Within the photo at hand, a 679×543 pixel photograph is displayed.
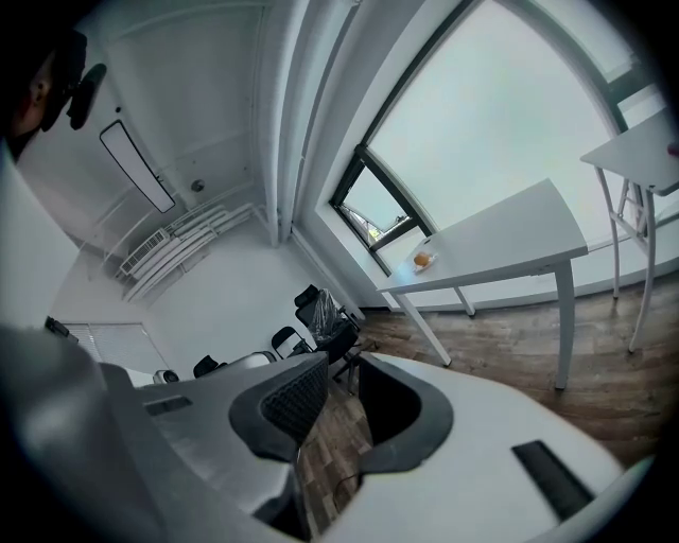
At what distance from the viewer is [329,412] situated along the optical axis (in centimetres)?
124.0

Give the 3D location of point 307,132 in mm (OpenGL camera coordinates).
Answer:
(-290, 1151, -1067)

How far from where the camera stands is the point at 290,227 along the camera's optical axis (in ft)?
7.889

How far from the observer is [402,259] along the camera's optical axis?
1.980 meters

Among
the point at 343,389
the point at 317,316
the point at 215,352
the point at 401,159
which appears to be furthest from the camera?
the point at 215,352

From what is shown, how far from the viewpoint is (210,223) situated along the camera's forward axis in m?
2.042

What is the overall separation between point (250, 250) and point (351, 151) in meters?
2.286

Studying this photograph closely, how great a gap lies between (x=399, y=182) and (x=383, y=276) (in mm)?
1229

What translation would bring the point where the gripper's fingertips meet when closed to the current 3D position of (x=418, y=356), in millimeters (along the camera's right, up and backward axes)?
(653, -675, -1084)

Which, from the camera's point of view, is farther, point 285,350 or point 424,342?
point 285,350

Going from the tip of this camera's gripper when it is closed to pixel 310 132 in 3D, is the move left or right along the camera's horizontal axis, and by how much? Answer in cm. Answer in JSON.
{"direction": "left", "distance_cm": 26.0}

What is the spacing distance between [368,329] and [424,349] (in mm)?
1080

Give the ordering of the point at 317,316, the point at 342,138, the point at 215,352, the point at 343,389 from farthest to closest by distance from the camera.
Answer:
the point at 215,352
the point at 317,316
the point at 343,389
the point at 342,138

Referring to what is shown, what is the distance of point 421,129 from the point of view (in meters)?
0.903

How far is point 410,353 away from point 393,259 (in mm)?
1222

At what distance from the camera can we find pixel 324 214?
2082mm

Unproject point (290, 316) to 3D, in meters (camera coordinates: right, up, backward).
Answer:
(-0.883, -0.775, -2.598)

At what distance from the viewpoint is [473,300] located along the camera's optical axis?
114.7 centimetres

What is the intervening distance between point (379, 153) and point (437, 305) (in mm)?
1607

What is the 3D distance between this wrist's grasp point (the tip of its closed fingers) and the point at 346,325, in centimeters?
174.1

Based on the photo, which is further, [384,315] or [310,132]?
[384,315]

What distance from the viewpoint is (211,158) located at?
1584 millimetres

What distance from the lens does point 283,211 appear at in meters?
1.954

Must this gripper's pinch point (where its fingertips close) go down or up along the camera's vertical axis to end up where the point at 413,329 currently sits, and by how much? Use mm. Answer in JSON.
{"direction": "down", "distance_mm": 565}

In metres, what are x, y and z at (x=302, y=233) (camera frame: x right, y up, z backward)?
(-0.681, 0.645, -2.697)

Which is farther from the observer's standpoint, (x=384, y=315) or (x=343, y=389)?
(x=384, y=315)

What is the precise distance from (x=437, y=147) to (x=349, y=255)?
1.533 meters
